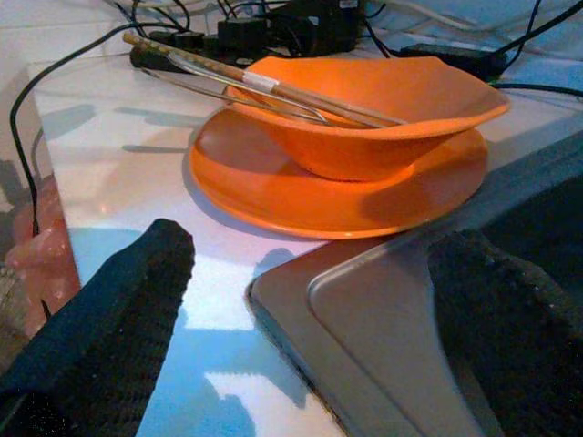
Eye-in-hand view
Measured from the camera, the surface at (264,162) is 27.7 cm away.
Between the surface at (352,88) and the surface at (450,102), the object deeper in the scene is the surface at (352,88).
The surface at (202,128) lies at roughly 30.9 cm from the camera.
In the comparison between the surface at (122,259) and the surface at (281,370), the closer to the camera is the surface at (122,259).
